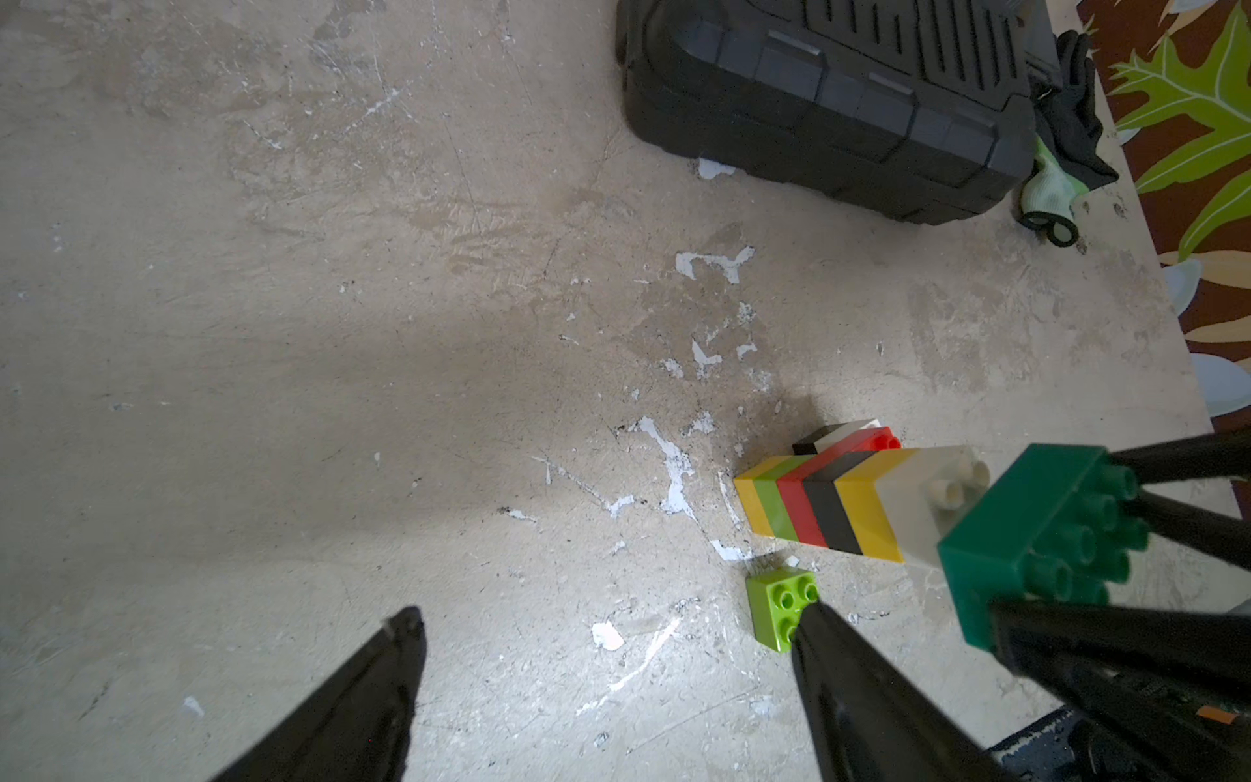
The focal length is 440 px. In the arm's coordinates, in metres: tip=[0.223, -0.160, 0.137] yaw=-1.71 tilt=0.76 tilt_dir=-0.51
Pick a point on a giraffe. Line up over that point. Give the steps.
Giraffe: at (832, 506)
Where the gripper would land: (535, 555)
Error right in the picture ~ 0.115 m
Error up in the picture ~ 0.021 m
Picture right, in the arm's axes = (cos(yaw), sin(yaw)) = (cos(-1.71), sin(-1.71)) = (-0.139, -0.990)
Picture up, in the arm's axes = (-sin(yaw), cos(yaw)) = (0.990, -0.139)
Move = error right * picture right + error up * picture up = 0.115 * (-0.139, -0.990) + 0.021 * (0.990, -0.139) = (0.005, -0.117) m
Goal = tip + move = (0.223, -0.160) + (0.005, -0.117) = (0.228, -0.277) m
Length of the move = sqrt(0.005**2 + (-0.117)**2) = 0.117 m
Lined up before the move (within 0.02 m)? 0.117 >= 0.02, so no
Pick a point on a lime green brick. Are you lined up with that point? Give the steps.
Lime green brick: at (776, 604)
Where the gripper would land: (535, 555)
Error right in the picture ~ 0.123 m
Error up in the picture ~ -0.026 m
Picture right, in the arm's axes = (cos(yaw), sin(yaw)) = (cos(-1.71), sin(-1.71)) = (-0.139, -0.990)
Picture up, in the arm's axes = (-sin(yaw), cos(yaw)) = (0.990, -0.139)
Move = error right * picture right + error up * picture up = 0.123 * (-0.139, -0.990) + (-0.026) * (0.990, -0.139) = (-0.043, -0.118) m
Goal = tip + move = (0.223, -0.160) + (-0.043, -0.118) = (0.180, -0.278) m
Length of the move = sqrt((-0.043)**2 + (-0.118)**2) = 0.126 m
Lined up (within 0.02 m)? 0.126 >= 0.02, so no
